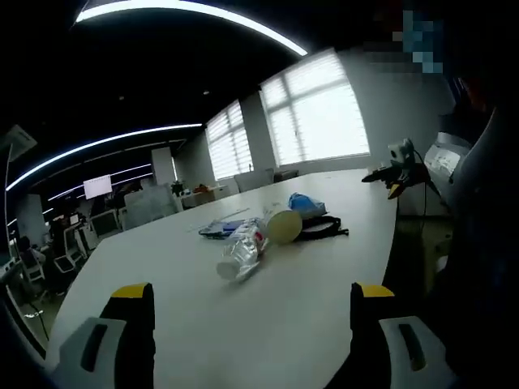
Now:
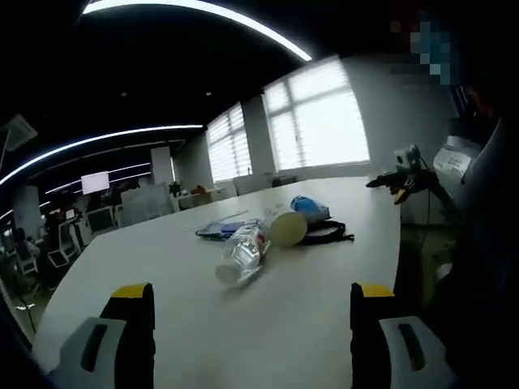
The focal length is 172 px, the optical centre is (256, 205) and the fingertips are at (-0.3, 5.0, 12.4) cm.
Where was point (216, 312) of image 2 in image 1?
[217, 310]
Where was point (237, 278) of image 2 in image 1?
[236, 273]
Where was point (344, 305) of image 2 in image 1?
[342, 302]
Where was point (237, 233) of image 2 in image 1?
[236, 232]
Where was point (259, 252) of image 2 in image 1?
[257, 249]
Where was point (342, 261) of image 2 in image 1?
[338, 256]
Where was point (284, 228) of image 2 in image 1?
[280, 225]
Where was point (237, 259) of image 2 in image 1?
[236, 256]
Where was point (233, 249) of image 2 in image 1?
[232, 246]
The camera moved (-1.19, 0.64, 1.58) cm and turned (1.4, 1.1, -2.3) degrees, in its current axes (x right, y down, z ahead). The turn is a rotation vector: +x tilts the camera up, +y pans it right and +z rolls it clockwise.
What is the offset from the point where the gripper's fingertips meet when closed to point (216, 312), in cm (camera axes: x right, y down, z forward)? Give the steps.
In image 1: (217, 310)
Lens distortion: too large to triangulate
Depth ≈ 17.0 cm
Right of the camera ≈ -4.7 cm
Down from the camera ≈ 12.5 cm
From the fingertips = (right, down, depth) - fingertips = (-4.7, 12.5, 17.0) - (-0.3, 5.0, 12.4) = (-4.4, 7.5, 4.6) cm
Would closing now pinch that exact spot? no
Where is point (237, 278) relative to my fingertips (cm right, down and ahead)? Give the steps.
In image 1: (236, 273)
Lens distortion: small
Corrected for the turn = (236, 273) rotated by (-1.4, -1.1, 2.3) degrees = (230, 277)
Parallax in x = 230 - 237 = -7 px, too small to triangulate
Depth ≈ 20.5 cm
Right of the camera ≈ -2.5 cm
Down from the camera ≈ 9.2 cm
From the fingertips = (right, down, depth) - fingertips = (-2.5, 9.2, 20.5) - (-0.3, 5.0, 12.4) = (-2.2, 4.2, 8.1) cm
Would closing now pinch that exact spot? no
